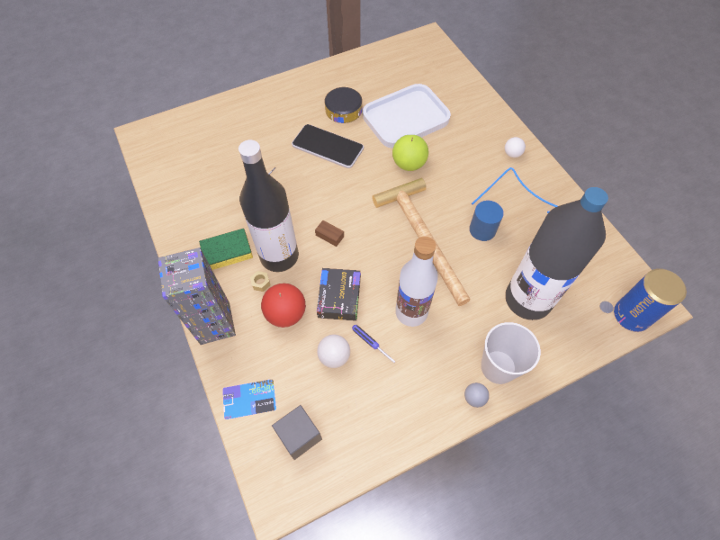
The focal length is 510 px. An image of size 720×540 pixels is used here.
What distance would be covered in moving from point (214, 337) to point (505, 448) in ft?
3.885

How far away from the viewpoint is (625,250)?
997mm

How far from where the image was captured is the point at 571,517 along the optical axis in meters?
1.594

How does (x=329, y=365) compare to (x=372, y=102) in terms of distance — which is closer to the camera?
(x=329, y=365)

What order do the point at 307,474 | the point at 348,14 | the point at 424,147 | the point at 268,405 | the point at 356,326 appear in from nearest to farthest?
the point at 307,474 < the point at 268,405 < the point at 356,326 < the point at 424,147 < the point at 348,14

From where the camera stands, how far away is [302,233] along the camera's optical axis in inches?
40.09

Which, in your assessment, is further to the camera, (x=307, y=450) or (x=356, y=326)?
(x=356, y=326)

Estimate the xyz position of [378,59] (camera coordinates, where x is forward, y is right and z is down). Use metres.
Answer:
(1.262, 0.045, -0.517)

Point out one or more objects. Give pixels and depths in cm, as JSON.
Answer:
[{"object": "can", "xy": [650, 300], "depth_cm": 82.4}, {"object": "bottle", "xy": [417, 284], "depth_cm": 79.1}, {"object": "cup", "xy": [508, 353], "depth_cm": 88.5}, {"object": "ball", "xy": [333, 351], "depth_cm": 84.2}]

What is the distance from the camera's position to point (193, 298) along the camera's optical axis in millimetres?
761

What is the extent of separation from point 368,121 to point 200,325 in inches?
23.26

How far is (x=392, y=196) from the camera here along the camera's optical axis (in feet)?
3.391

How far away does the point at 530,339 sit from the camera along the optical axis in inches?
32.25

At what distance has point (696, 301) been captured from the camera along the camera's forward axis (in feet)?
6.390

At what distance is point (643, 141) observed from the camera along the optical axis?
233.5cm

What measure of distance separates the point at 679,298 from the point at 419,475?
1.091 m

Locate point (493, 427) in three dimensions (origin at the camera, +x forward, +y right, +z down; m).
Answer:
(1.727, 0.450, 0.529)

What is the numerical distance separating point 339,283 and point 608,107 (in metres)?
2.099
